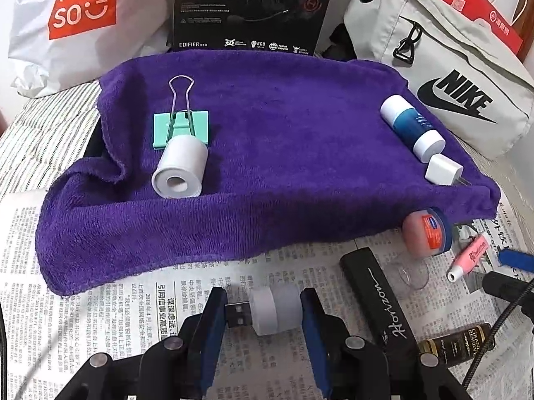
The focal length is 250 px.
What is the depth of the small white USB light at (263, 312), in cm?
11.7
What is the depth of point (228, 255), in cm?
13.6
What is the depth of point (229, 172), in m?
0.166
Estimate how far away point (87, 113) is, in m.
0.196
